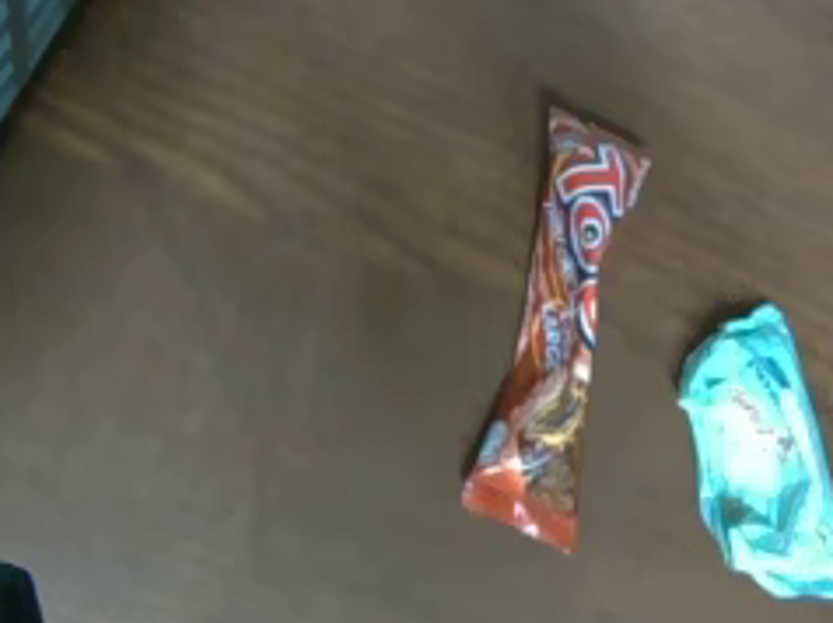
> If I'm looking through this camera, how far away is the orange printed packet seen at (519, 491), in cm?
44.3 centimeters
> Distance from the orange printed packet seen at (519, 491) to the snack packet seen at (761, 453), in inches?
3.9 inches
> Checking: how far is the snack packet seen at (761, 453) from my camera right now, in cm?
46.4 centimeters
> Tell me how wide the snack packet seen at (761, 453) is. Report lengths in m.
0.053 meters
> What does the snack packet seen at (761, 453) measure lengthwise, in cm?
11.4 centimeters
